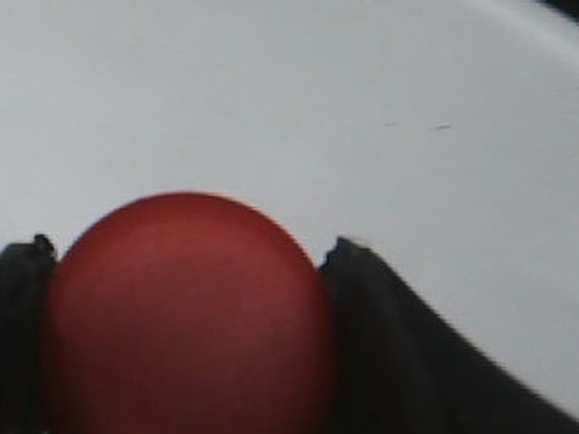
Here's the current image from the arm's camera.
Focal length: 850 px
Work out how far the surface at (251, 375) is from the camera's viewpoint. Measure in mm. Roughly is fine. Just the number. 106
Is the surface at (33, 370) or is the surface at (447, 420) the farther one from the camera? surface at (33, 370)
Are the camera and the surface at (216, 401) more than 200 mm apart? no
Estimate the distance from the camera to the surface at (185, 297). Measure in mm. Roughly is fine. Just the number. 106
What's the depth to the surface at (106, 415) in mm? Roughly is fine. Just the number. 101
